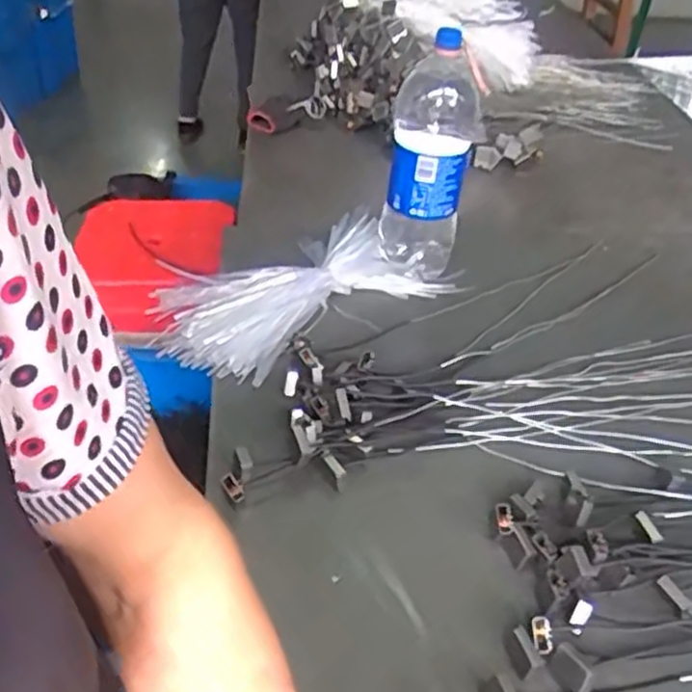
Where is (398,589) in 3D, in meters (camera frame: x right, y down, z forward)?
(0.047, 0.218, 0.658)

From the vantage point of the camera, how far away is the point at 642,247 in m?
1.252

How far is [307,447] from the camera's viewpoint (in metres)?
0.716

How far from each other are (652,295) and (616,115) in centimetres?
74.6

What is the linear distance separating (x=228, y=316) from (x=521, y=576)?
44.6cm

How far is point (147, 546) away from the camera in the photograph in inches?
14.61

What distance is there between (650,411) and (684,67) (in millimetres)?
1479

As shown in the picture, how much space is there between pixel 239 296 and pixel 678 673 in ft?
2.029

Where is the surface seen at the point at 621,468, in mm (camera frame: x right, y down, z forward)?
(290, 129, 772)

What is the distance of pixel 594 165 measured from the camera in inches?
60.74

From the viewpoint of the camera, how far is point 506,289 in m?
1.038

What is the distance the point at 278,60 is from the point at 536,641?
1.642 meters

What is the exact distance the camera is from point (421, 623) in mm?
632

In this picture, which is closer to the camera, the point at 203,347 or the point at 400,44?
the point at 203,347

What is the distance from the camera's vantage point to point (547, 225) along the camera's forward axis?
1272mm

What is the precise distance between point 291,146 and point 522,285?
2.080 feet

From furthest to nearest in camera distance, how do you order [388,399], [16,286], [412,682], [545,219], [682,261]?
1. [545,219]
2. [682,261]
3. [388,399]
4. [412,682]
5. [16,286]

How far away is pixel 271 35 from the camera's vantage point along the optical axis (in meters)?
2.150

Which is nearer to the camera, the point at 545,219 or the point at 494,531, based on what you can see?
the point at 494,531

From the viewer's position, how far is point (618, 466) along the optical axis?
775 mm

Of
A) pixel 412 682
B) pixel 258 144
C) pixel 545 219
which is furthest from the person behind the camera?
pixel 258 144

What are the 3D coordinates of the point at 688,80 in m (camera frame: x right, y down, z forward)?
(0.922, -0.715, 1.974)

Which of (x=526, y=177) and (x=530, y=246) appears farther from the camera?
(x=526, y=177)
